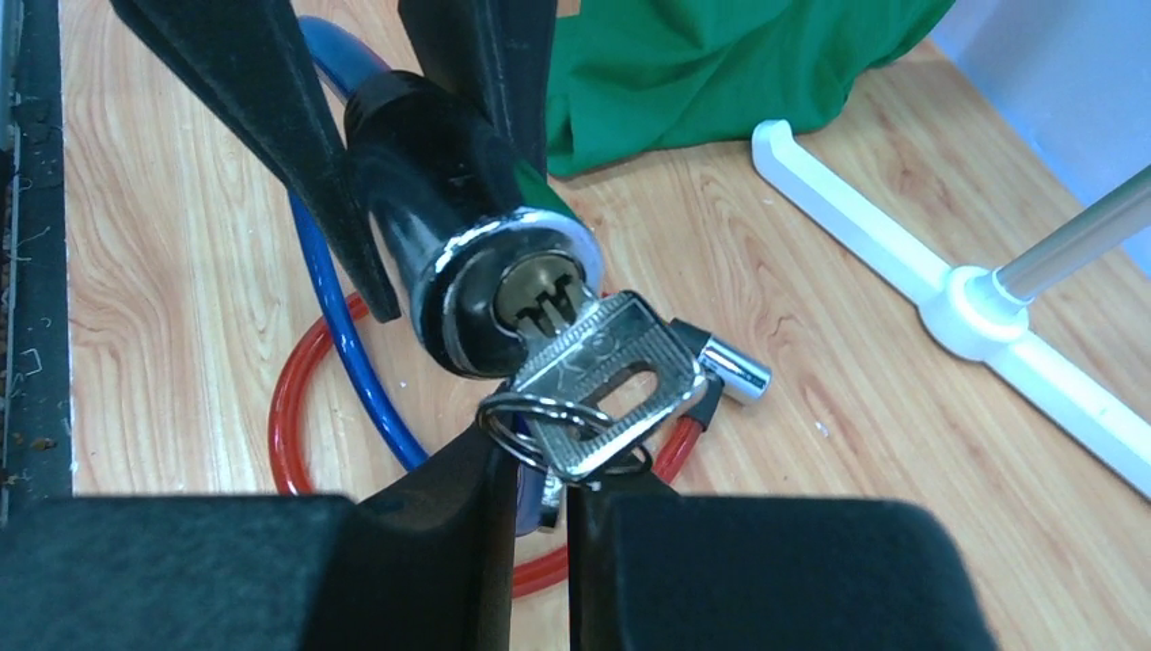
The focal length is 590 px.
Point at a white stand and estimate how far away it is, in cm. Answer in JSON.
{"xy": [972, 315], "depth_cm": 35.6}
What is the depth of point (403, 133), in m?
0.086
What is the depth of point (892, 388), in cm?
35.2
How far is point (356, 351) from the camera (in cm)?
27.9
